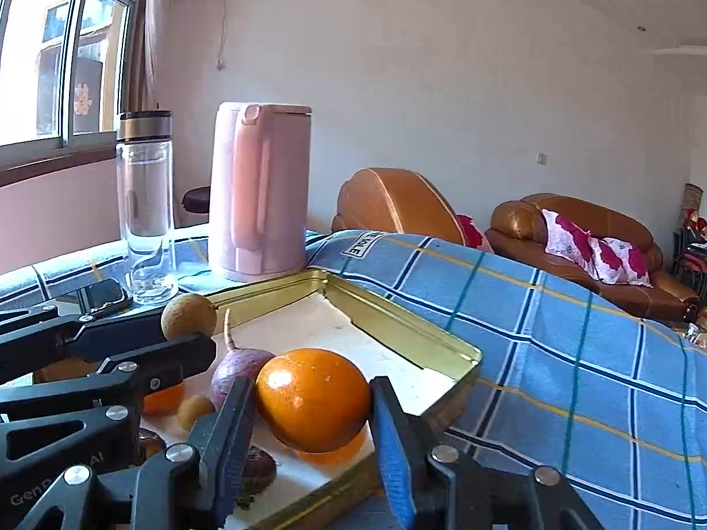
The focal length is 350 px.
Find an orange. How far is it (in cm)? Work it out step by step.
Pixel: (312, 395)
Edges: (258, 406), (369, 395)
Size in pixels = sqrt((369 - 258)^2 + (406 - 395)^2) = 112 px
True size ≈ 3.5 cm
Depth = focal length * true size / size in pixels = 350 * 3.5 / 112 = 10.9 cm
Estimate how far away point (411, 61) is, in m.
2.022
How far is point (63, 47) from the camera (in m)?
1.075
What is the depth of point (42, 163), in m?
1.061
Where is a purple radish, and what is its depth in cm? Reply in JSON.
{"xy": [242, 361], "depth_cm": 21.2}
